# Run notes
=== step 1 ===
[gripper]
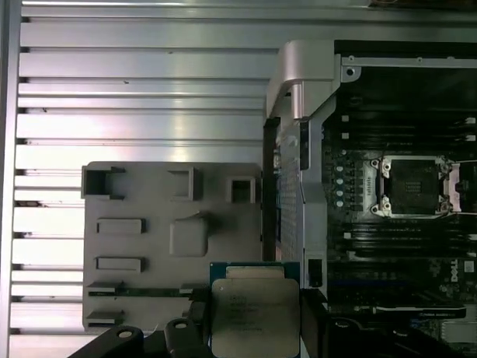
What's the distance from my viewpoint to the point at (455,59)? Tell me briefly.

22.4 centimeters, roughly.

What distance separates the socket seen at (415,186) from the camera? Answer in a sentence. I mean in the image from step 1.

That's 36.7 centimeters.

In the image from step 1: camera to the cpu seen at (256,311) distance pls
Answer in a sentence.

The cpu seen at (256,311) sits about 14.3 centimeters away.

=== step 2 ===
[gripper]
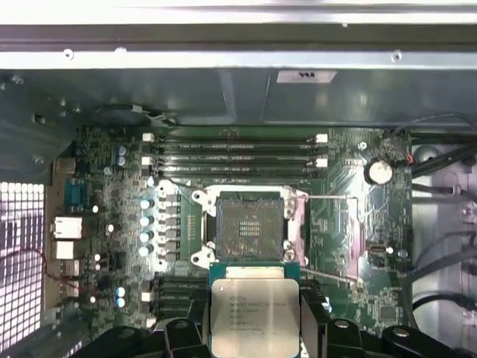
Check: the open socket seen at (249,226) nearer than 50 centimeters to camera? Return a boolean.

True

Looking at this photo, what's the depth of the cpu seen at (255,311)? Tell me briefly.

Around 14.3 centimeters.

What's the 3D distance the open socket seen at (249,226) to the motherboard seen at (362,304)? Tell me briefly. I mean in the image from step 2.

Straight line: 12.1 centimeters.

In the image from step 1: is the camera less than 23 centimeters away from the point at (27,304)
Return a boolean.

False

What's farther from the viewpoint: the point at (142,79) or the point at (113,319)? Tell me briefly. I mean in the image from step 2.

The point at (113,319), by depth.

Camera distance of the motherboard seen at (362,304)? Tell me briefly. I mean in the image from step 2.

Somewhere near 26.9 centimeters.

